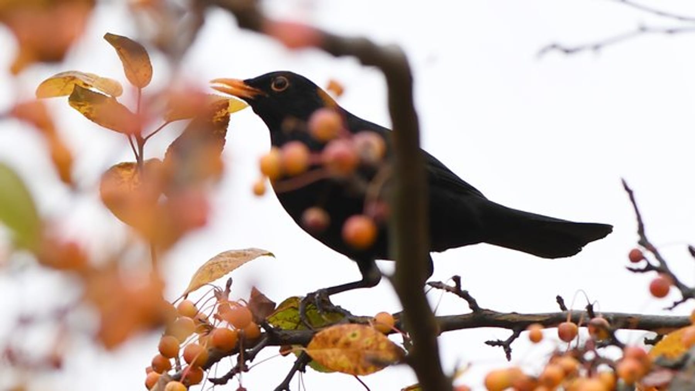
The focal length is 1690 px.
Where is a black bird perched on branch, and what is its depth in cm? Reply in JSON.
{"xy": [346, 197], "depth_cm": 89.9}
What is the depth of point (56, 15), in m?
0.470
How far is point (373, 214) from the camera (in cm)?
51.6
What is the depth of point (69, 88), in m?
0.694
